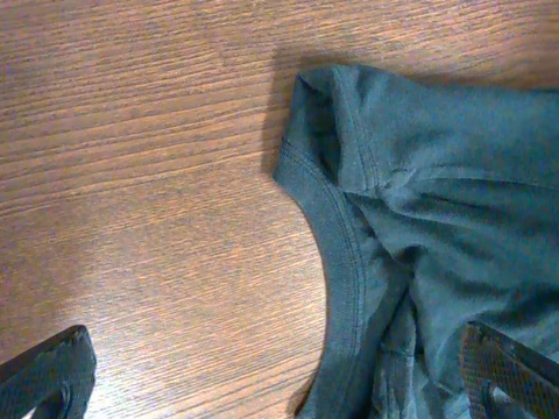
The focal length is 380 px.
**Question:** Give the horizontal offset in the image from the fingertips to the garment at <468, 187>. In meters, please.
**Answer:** 0.13 m right.

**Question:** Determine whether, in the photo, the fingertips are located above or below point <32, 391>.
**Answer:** Above.

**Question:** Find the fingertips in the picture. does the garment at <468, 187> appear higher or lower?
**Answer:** Higher.

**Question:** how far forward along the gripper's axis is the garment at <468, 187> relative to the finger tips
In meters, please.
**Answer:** 0.16 m.

